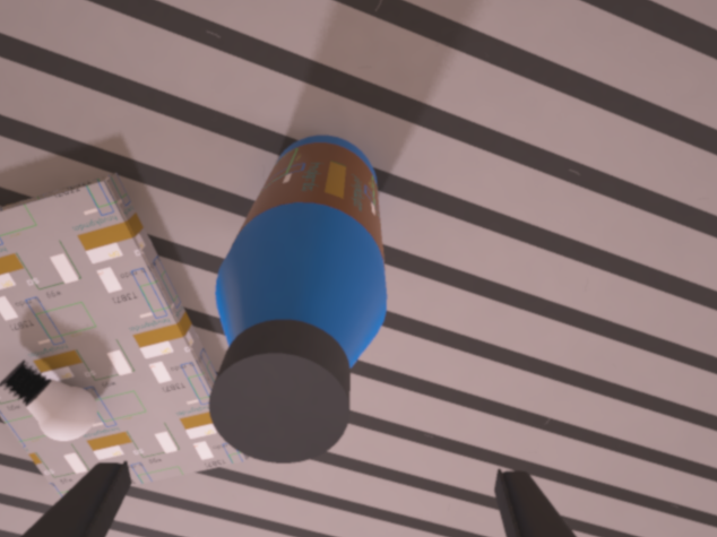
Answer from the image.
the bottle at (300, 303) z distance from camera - 5 inches
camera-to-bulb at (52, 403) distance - 11 inches
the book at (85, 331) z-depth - 11 inches
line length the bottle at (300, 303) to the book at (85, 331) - 8 inches
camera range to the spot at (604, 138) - 10 inches
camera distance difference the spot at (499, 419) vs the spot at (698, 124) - 3 inches
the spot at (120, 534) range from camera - 14 inches
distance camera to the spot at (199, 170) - 10 inches
